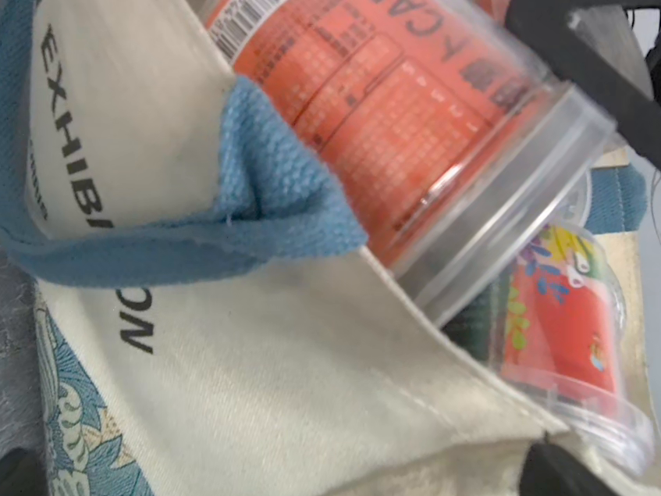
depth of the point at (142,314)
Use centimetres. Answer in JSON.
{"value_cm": 16.1}
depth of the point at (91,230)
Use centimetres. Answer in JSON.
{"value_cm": 13.6}
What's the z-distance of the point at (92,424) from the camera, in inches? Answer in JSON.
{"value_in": 7.9}
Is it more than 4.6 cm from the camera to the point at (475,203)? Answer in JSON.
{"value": true}
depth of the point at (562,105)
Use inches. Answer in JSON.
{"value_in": 4.4}
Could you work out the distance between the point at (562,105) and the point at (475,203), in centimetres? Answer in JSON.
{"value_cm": 2.7}
